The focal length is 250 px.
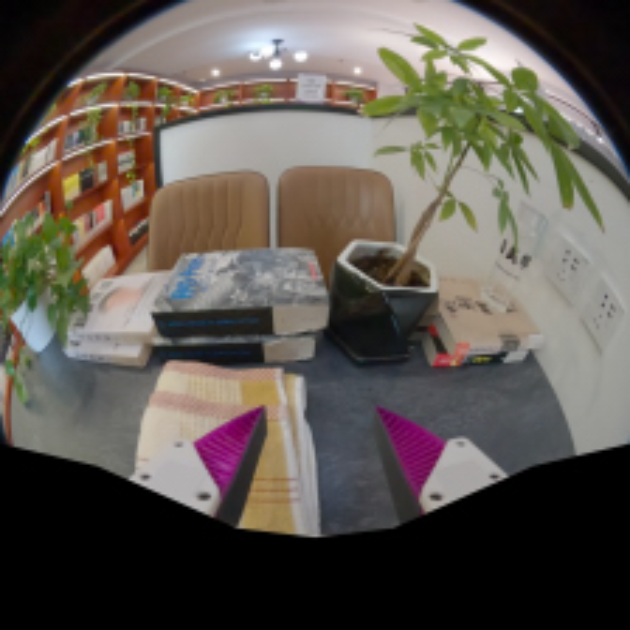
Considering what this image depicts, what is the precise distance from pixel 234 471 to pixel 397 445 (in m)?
0.08

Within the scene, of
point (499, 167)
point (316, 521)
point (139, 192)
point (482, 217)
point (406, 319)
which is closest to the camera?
point (316, 521)

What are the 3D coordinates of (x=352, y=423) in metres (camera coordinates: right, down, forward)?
(0.041, 0.118, 0.247)

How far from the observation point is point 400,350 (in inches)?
11.40

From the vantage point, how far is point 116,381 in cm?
24.7

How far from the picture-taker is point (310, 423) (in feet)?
0.80

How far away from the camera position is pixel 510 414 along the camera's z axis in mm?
239

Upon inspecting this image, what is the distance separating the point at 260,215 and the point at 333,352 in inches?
20.93

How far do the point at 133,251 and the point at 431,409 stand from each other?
114.10 inches

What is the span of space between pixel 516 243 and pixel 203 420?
32.6 cm

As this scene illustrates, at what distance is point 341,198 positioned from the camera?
2.575ft

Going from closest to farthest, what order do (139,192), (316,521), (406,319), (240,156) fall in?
(316,521) → (406,319) → (240,156) → (139,192)

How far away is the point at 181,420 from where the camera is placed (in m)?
0.18

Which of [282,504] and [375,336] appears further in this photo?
[375,336]

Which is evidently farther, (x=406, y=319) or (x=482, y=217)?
(x=482, y=217)

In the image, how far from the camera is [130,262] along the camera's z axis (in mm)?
2043

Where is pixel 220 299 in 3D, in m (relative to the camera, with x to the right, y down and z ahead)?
(-0.105, -0.016, 0.258)

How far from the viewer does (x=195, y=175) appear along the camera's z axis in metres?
1.02

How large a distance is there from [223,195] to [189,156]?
2.166 feet

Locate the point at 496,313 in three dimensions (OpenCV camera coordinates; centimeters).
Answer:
(30.1, -0.1, 32.8)

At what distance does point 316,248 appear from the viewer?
849 millimetres

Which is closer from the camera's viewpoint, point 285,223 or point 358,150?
point 285,223

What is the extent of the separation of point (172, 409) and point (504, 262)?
46.8cm
